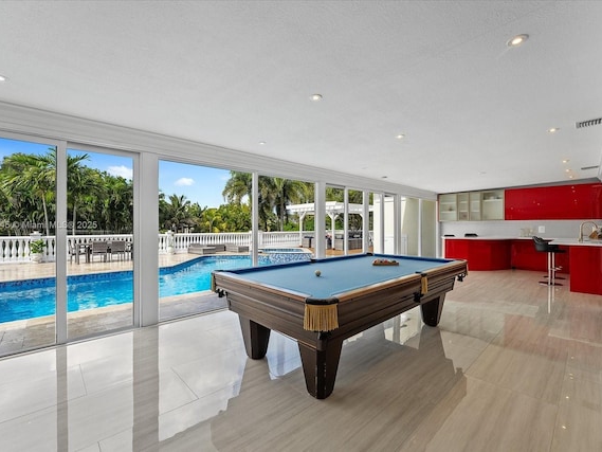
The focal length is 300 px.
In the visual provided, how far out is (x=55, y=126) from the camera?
310cm

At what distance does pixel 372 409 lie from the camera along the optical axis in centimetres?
207

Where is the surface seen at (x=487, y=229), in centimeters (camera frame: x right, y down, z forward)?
(579, 10, 919)

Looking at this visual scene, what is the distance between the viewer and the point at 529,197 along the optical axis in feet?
26.7

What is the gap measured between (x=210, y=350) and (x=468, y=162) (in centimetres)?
522

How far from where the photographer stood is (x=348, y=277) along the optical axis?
9.33 feet

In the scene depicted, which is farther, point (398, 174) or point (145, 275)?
point (398, 174)

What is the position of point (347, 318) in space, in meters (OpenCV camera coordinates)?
(0.33, 0.66, 2.10)

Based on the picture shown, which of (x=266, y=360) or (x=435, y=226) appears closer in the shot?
(x=266, y=360)

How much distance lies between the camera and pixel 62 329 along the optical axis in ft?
10.5

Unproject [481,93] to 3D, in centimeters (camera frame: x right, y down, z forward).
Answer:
(161, -118, 263)

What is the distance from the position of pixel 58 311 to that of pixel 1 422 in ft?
4.72

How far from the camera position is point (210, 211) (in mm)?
5579

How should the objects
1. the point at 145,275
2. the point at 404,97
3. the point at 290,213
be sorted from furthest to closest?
the point at 290,213
the point at 145,275
the point at 404,97

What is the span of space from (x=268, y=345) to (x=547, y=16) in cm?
331

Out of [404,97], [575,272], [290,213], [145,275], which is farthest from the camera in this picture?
[290,213]

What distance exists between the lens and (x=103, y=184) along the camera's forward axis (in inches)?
144

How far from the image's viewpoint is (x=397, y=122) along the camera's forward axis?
133 inches

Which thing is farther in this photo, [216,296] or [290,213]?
[290,213]

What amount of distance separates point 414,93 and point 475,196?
791 cm

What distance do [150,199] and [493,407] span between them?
13.4 ft

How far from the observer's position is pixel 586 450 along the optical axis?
1.67 m

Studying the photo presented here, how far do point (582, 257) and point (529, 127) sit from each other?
3559mm
